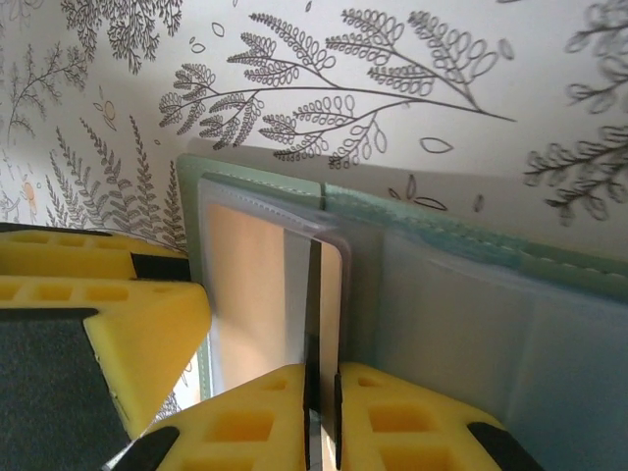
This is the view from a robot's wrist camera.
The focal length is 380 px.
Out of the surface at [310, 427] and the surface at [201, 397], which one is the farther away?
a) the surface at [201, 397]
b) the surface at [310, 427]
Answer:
a) the surface at [201, 397]
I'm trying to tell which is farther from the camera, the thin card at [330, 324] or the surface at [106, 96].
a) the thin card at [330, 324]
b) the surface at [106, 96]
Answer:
b) the surface at [106, 96]
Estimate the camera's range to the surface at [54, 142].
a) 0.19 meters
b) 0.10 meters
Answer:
a) 0.19 meters
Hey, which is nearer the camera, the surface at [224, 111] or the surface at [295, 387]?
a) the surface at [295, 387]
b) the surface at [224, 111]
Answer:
a) the surface at [295, 387]
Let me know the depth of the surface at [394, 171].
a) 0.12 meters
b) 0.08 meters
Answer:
b) 0.08 meters
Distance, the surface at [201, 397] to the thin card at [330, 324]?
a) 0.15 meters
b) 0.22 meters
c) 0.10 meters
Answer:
c) 0.10 meters
